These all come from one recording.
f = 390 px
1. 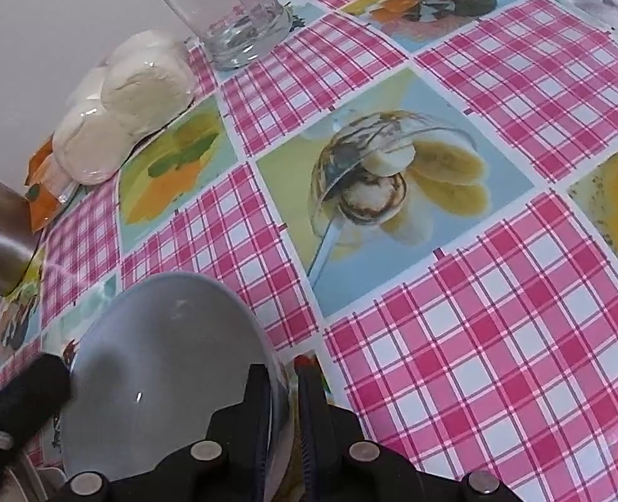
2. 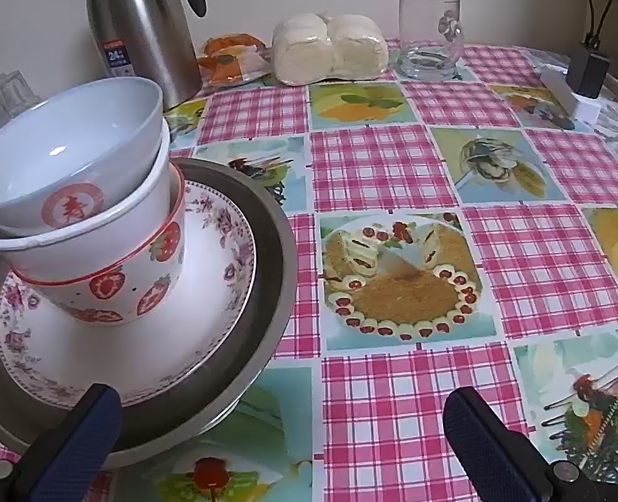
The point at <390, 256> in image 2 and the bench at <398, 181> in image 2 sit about 9 centimeters from each other.
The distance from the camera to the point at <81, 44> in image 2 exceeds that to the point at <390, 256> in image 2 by 27 centimeters.
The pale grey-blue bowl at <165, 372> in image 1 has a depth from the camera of 15 centimeters.
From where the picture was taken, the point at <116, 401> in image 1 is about 15 centimeters away.
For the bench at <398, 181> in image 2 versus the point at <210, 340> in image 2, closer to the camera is the point at <210, 340> in image 2.
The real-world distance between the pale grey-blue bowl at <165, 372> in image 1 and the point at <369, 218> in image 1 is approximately 12 centimeters.
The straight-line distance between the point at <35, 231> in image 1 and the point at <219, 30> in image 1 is 28 centimeters.
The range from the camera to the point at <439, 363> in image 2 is 22 centimeters.
